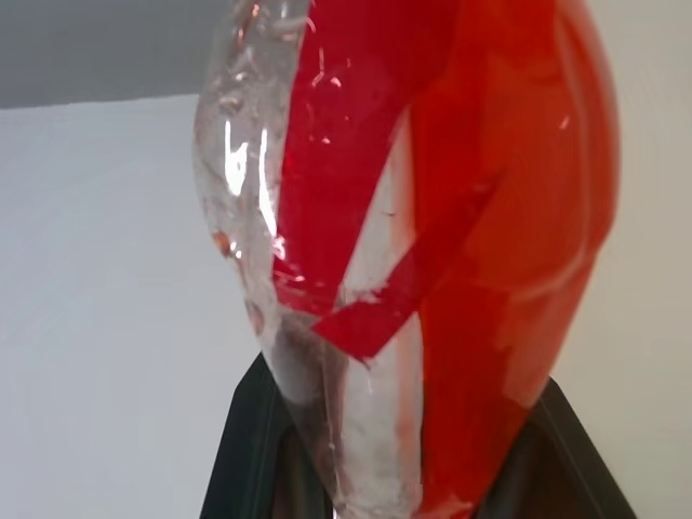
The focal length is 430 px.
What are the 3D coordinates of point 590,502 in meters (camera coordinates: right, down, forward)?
(0.034, 0.033, 0.058)

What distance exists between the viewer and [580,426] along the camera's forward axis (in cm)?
6.7

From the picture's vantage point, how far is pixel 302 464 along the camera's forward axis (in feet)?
0.209

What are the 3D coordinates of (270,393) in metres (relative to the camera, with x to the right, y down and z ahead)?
(-0.012, 0.021, 0.067)

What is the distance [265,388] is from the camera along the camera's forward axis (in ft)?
0.223

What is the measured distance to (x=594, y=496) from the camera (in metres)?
0.058

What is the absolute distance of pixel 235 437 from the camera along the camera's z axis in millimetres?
61

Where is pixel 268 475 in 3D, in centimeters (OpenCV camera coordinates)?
(-1.0, 2.8, 5.6)

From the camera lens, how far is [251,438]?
2.39 inches

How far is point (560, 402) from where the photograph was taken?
0.227 ft

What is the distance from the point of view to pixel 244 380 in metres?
0.072

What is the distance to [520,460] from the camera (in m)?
0.067
